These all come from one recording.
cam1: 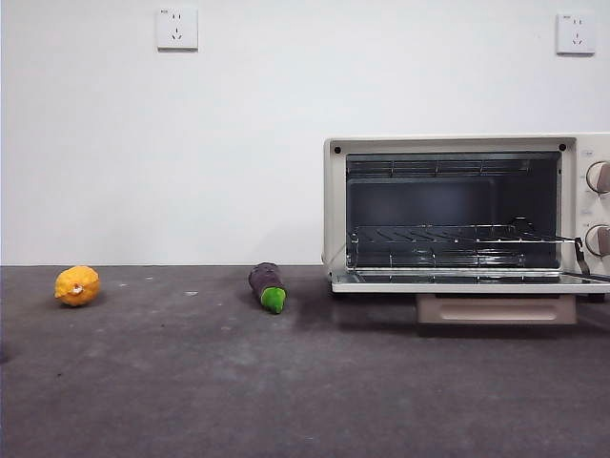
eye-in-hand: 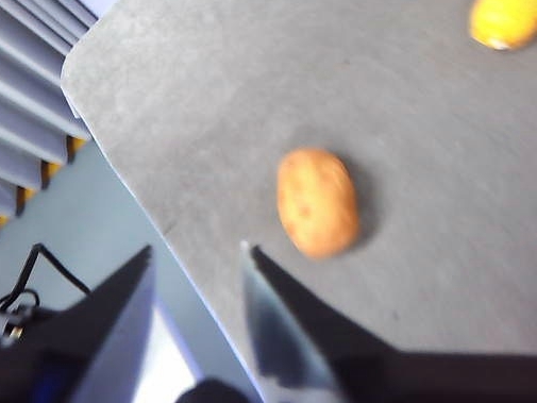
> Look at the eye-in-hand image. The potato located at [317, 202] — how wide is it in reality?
approx. 6.4 cm
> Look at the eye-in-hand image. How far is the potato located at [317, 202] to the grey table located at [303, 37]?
approx. 20.5 cm
